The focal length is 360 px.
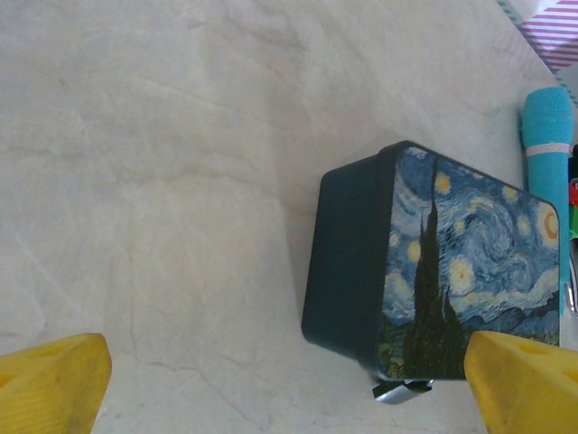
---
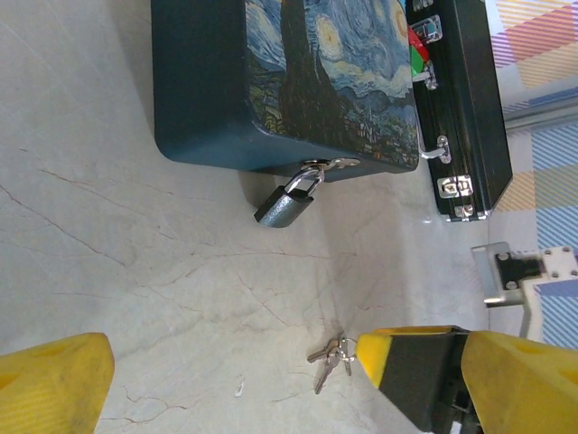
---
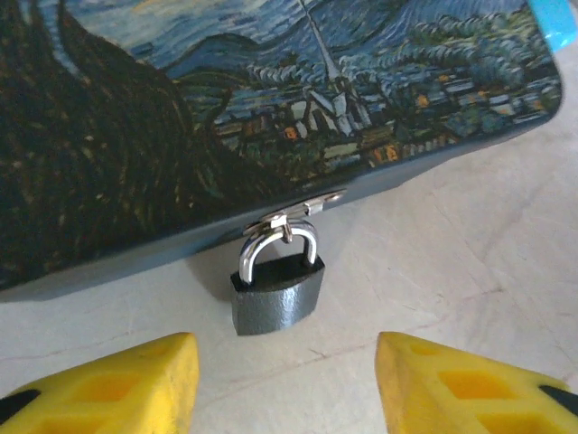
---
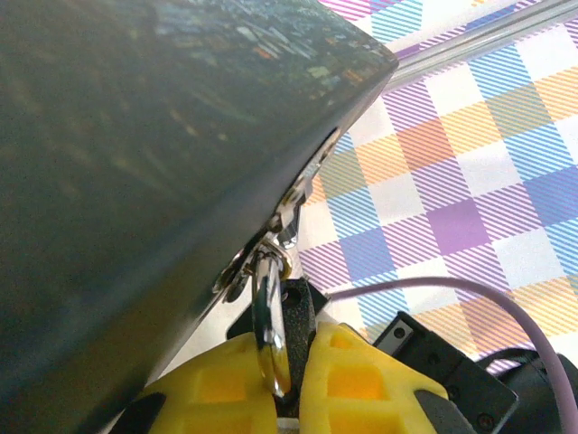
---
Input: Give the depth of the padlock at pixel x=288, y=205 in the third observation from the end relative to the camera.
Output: ~22.4 cm
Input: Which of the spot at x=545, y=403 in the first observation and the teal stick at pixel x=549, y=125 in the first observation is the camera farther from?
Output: The teal stick at pixel x=549, y=125 in the first observation
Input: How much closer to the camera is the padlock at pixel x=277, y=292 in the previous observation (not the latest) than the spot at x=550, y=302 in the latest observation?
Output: 48.5 cm
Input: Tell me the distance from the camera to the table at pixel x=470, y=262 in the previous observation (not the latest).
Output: ~17.0 cm
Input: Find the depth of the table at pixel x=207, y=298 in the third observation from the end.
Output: ~20.4 cm
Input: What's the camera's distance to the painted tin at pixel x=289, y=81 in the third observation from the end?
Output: ~15.7 cm
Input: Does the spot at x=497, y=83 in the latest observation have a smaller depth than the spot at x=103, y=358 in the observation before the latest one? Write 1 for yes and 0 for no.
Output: 0
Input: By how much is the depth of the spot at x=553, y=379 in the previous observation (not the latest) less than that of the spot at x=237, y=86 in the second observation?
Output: 7.7 cm
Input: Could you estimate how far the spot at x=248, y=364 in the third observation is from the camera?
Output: ~13.4 cm
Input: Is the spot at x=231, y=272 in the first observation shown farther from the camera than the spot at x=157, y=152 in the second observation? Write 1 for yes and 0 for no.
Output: 1
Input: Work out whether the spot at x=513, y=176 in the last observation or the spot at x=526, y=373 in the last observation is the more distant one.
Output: The spot at x=513, y=176 in the last observation
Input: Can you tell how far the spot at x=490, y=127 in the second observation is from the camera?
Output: ~49.0 cm
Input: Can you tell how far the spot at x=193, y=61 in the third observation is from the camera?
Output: ~7.1 cm
